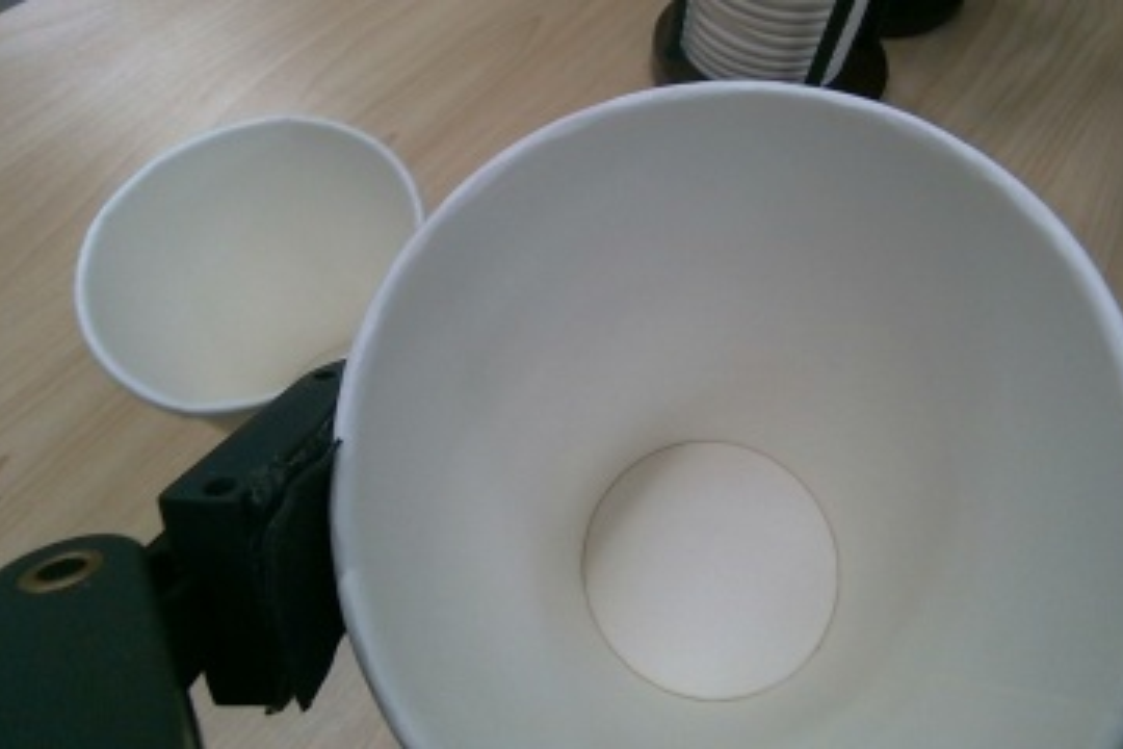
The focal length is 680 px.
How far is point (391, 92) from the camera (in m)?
0.296
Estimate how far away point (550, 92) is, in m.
0.302
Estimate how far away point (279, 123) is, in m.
0.162
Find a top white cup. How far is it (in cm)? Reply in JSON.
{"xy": [247, 238], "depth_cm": 17.9}
